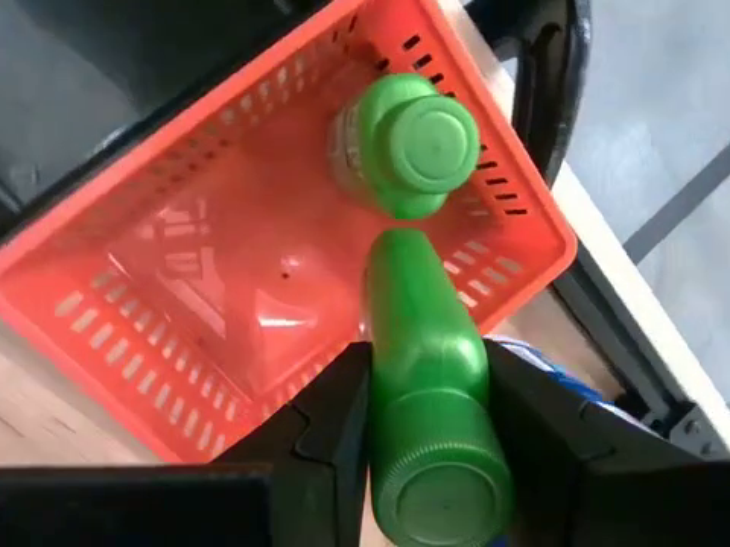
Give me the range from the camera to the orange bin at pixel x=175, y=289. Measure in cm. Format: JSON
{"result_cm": 19.7}
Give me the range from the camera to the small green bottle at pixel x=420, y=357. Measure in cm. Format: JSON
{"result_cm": 8.4}
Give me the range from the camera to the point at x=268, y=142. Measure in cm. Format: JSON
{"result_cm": 19.2}
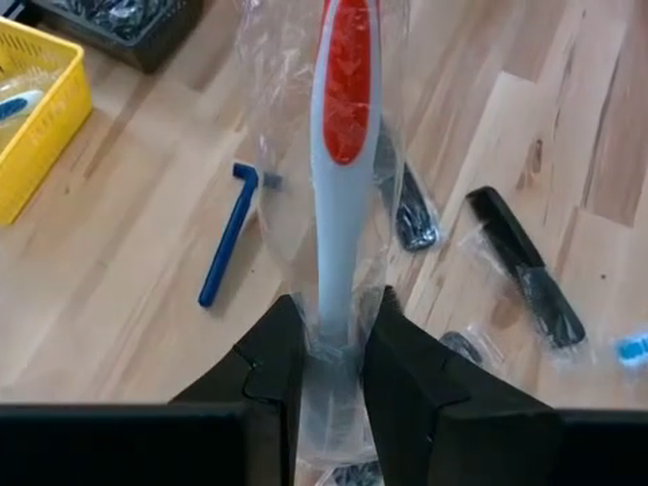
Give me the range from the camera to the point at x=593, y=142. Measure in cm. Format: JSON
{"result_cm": 37.3}
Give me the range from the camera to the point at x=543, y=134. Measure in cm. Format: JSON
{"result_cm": 37.3}
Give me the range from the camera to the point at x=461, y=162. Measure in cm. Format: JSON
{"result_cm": 36.0}
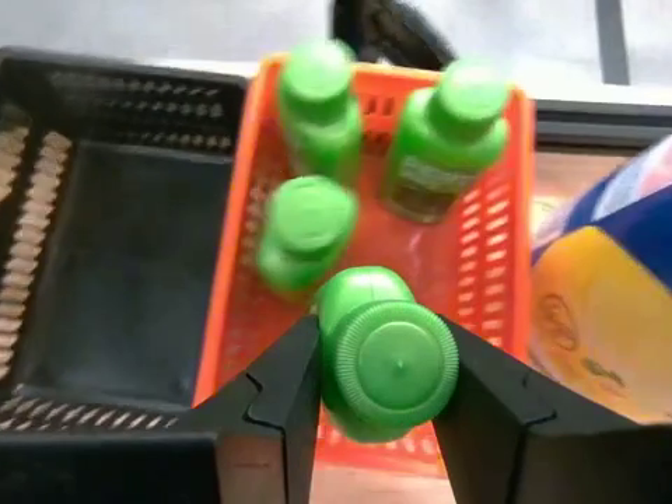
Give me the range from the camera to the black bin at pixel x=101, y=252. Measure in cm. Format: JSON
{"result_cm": 21.8}
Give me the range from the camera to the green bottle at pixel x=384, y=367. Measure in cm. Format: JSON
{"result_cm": 7.7}
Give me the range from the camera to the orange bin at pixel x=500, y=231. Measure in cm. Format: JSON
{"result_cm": 18.4}
